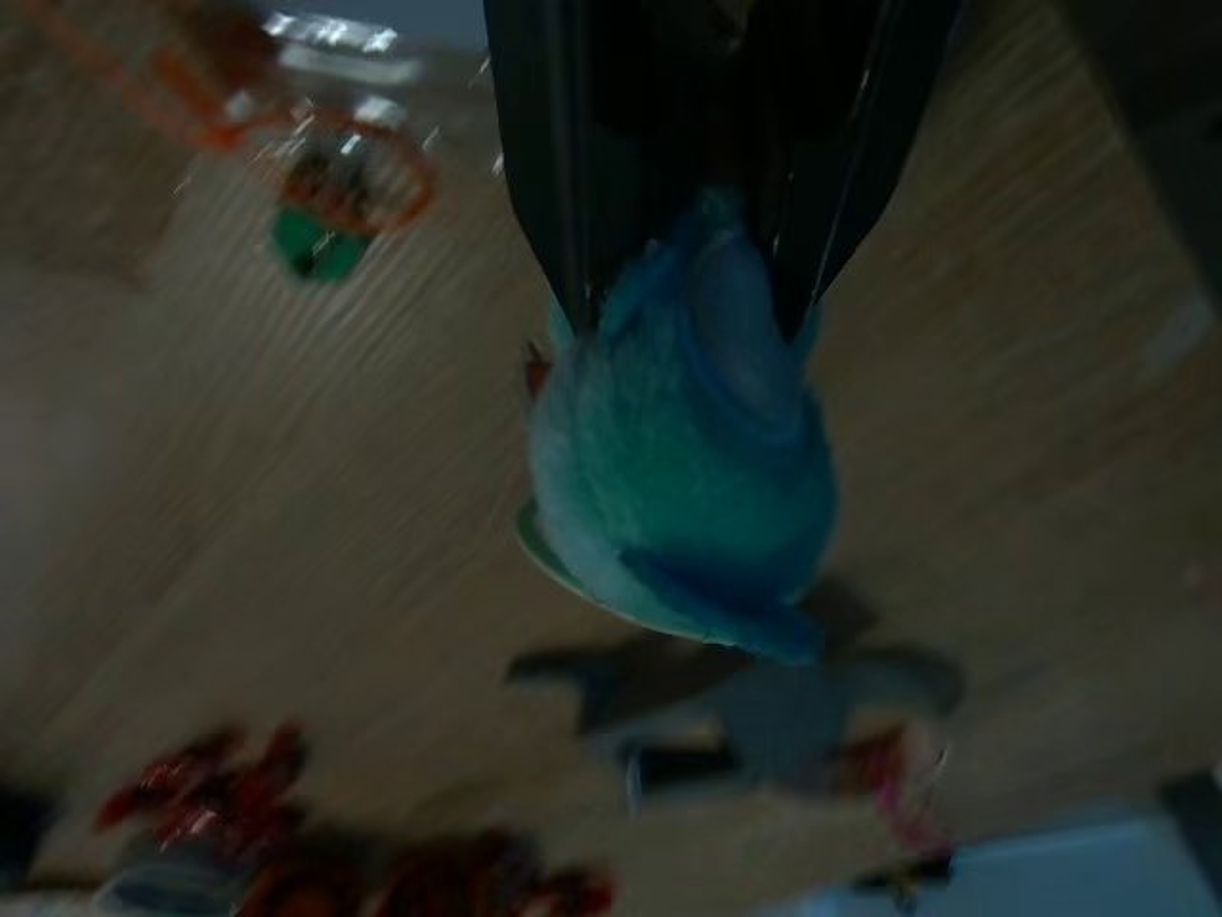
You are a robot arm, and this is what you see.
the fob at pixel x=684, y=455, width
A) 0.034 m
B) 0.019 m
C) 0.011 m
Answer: A)
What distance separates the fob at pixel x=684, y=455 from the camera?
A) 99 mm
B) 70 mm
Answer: B)
